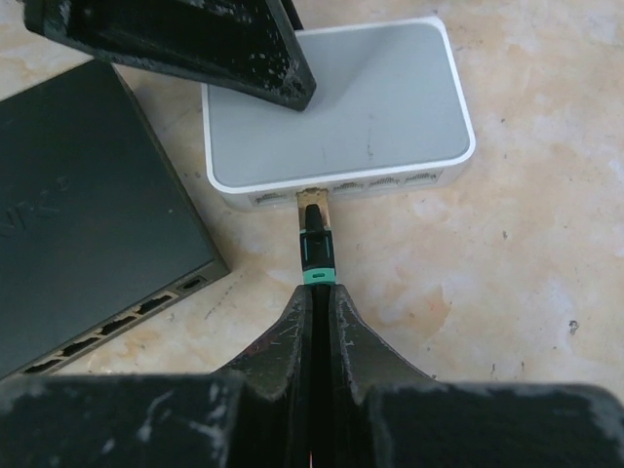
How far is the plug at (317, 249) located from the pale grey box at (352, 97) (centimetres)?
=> 6.3 centimetres.
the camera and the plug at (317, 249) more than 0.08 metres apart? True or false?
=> True.
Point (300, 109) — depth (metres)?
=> 0.160 metres.
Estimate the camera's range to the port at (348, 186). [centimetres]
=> 16.6 centimetres.
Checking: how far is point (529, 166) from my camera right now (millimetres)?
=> 179 millimetres.
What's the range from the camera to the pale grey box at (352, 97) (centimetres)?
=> 16.6 centimetres.
